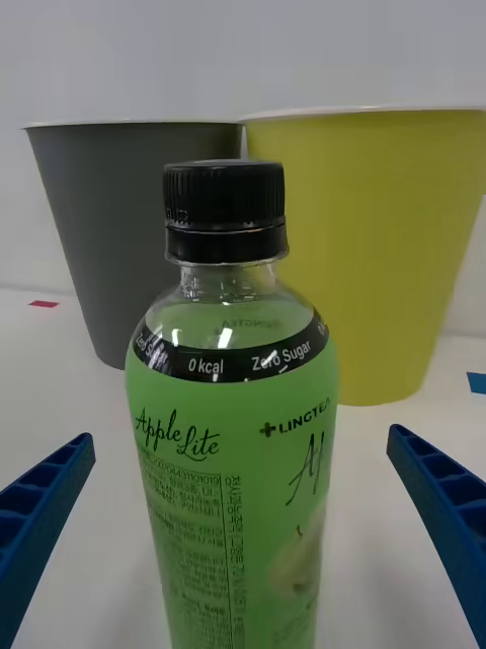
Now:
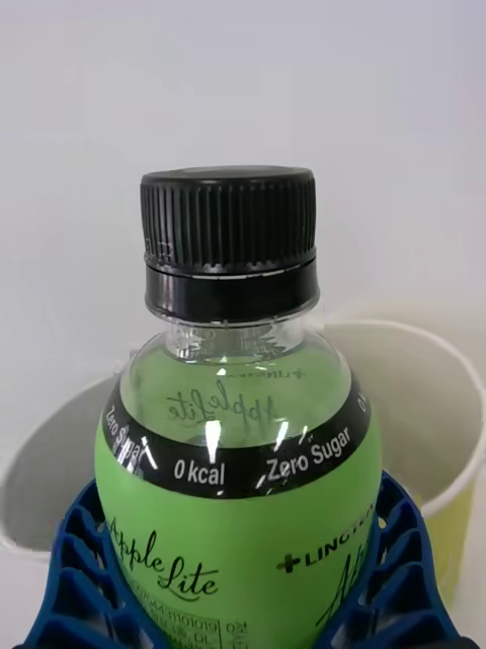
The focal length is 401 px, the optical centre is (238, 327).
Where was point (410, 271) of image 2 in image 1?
[466, 80]
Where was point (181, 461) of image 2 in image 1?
moved
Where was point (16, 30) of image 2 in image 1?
out of view
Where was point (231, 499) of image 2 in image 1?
moved
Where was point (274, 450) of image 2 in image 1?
moved
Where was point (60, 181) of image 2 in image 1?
out of view
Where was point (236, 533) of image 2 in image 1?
moved
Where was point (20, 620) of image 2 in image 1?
out of view
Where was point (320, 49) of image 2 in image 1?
out of view
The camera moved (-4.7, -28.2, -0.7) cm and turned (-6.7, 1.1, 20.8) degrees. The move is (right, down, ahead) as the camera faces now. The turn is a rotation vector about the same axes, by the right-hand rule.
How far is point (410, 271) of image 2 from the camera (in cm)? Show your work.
Match in image 1: (466, 80)
Lens distortion: small
With the camera's turn undone = (466, 80) rotated by (6.7, -1.1, -20.8) degrees = (358, -59)
Disparity in y = -59 - 271 = -330 px
Pixels from centre = -59 - 327 = -386 px
Depth = (focal length · move down - pixels from centre · move ahead) / disparity = (401 · (-28.2) - (-386) · (-0.7)) / (-330) = (-11308.2 - 270.2) / (-330) = -11578.4 / (-330) = 35.1 cm
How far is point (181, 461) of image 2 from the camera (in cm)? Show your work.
Match in image 1: it moved, so can't triangulate
Depth ≈ 7.4 cm
